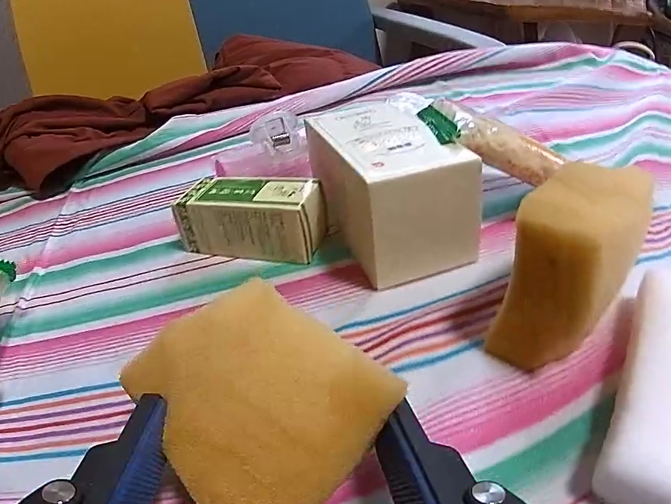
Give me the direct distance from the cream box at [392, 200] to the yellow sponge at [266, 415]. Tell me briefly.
Just about 3.9 inches.
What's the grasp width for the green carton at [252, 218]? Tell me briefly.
About 1.6 inches across.
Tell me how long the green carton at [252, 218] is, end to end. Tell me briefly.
close to 3.0 inches
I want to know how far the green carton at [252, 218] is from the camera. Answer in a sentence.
It's about 8.3 inches away.
